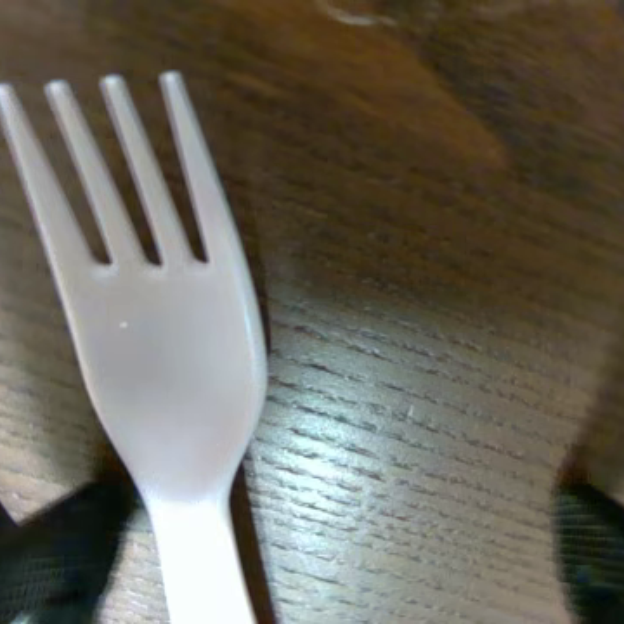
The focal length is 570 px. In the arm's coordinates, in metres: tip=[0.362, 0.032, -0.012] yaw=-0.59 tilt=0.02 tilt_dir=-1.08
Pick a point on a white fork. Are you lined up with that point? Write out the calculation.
White fork: pixel (163, 318)
Going straight down, the gripper lands at: (326, 507)
Error right in the picture ≈ -0.024 m
Error up in the picture ≈ 0.037 m
Picture right, in the arm's axes = (cos(yaw), sin(yaw)) = (cos(-0.59), sin(-0.59)) = (0.831, -0.556)
Picture up, in the arm's axes = (-sin(yaw), cos(yaw)) = (0.556, 0.831)
Move = error right × picture right + error up × picture up = -0.024 × (0.831, -0.556) + 0.037 × (0.556, 0.831) = (0.001, 0.044) m
New position = tip + move = (0.362, 0.032) + (0.001, 0.044) = (0.363, 0.076) m
Length of the move = √(0.001² + 0.044²) = 0.044 m
Lined up (within 0.02 m)? 0.044 ≥ 0.02, so no
